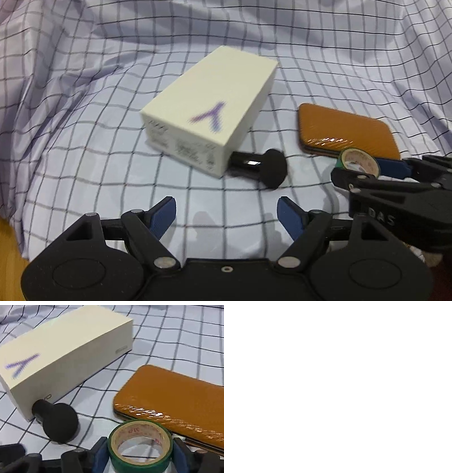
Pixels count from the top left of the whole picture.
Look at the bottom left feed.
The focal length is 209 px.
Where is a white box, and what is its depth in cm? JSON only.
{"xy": [64, 358], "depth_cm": 21.6}
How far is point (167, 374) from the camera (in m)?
0.239
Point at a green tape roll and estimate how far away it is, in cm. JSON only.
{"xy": [139, 466], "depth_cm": 11.8}
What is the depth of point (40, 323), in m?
0.377
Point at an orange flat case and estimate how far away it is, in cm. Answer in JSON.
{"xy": [192, 400], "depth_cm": 20.9}
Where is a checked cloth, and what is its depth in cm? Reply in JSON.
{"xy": [220, 305], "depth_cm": 35.7}
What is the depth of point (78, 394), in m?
0.247
